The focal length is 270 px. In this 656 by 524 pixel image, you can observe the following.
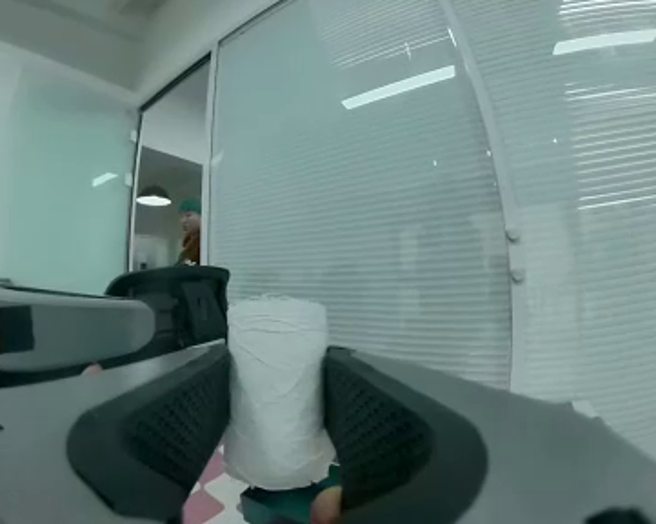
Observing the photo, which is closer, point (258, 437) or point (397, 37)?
point (258, 437)

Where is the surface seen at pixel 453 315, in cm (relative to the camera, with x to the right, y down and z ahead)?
(32.4, 14.4, 70.9)

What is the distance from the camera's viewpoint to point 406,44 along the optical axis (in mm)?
711

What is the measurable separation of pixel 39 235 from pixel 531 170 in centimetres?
224.4

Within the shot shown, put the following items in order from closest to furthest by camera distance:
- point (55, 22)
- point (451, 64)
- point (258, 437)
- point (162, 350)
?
point (258, 437) < point (162, 350) < point (451, 64) < point (55, 22)

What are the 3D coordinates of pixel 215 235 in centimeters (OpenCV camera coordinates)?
(-48.0, -10.2, 110.3)

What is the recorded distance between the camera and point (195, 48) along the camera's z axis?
1.214 m

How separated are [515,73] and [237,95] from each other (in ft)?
3.549

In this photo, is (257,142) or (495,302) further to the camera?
(257,142)

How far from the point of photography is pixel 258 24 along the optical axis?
98.2 centimetres

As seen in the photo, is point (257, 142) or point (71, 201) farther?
point (71, 201)

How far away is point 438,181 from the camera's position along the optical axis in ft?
2.330

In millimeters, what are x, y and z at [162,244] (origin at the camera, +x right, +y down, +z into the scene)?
(-993, -73, 1470)

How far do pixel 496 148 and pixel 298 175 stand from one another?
2.012 ft

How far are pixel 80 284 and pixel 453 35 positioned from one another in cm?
221.7

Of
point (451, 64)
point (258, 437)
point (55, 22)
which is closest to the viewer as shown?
point (258, 437)

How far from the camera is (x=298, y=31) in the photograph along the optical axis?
88.9cm

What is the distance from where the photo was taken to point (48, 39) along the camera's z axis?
0.895m

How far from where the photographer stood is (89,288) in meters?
1.356

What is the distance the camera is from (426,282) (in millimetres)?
740

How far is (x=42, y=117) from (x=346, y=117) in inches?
74.81

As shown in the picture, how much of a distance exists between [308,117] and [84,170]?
1561 mm

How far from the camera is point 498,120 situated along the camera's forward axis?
619 millimetres
